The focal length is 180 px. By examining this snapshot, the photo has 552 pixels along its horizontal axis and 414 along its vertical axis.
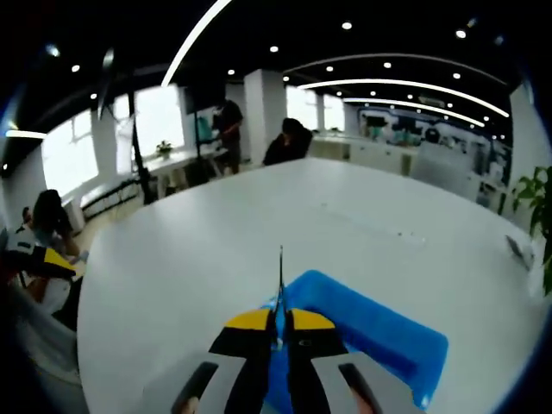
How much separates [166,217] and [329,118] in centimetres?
617.2

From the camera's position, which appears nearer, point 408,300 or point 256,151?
point 408,300

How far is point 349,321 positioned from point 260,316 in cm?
11.8

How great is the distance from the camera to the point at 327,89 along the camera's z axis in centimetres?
467.6

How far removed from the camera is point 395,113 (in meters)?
3.919

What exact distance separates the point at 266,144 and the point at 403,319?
4.201 m

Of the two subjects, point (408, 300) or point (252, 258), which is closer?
point (408, 300)

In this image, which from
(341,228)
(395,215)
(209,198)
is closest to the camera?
(341,228)

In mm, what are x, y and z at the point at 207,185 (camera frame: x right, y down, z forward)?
(-281, -136, 677)

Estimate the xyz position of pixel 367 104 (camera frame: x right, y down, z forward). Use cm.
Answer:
(296.9, -383.3, 465.2)

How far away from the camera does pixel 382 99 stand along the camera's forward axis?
13.832 ft

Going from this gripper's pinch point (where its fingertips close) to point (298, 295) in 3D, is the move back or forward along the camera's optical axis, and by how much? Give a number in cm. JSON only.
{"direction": "forward", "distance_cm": 5.2}

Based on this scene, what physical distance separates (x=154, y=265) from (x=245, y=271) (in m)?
0.175

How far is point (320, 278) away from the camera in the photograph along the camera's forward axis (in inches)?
6.84

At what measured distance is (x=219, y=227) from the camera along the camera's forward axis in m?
0.381

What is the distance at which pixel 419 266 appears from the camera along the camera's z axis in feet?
0.751

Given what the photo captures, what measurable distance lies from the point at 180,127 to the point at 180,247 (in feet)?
14.617

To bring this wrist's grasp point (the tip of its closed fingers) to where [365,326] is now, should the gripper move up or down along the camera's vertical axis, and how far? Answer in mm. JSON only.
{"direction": "down", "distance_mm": 42}

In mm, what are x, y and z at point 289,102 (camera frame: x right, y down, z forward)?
(312, -3352, 4414)

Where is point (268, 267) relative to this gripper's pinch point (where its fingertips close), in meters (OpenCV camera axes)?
(-0.019, 0.009, 0.141)

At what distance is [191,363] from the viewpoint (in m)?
0.044

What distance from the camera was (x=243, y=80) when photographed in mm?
3592

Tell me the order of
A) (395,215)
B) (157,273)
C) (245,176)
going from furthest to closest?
(245,176), (395,215), (157,273)

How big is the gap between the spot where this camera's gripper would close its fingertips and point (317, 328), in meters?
0.051

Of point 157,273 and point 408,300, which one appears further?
point 157,273

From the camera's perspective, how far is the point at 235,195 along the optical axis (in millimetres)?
548

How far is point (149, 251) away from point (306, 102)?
5888 millimetres
